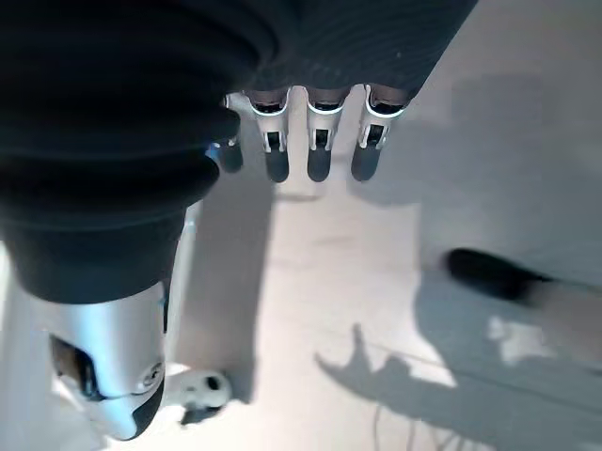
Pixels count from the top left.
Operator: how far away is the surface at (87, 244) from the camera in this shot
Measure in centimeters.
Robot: 6 centimeters
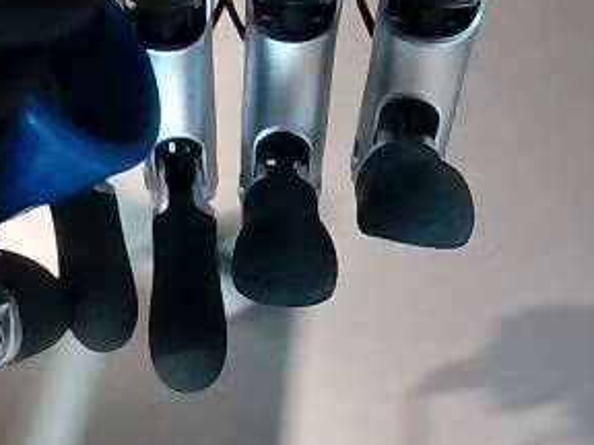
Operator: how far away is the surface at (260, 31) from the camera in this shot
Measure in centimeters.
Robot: 14 centimeters
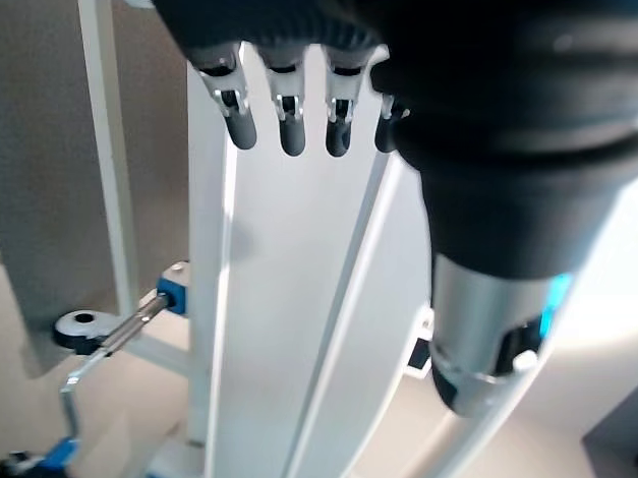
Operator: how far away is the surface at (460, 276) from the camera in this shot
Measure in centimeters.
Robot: 7 centimeters
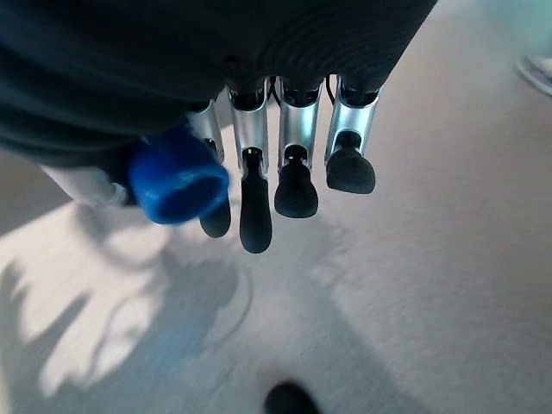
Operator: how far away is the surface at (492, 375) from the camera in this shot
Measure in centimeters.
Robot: 37 centimeters
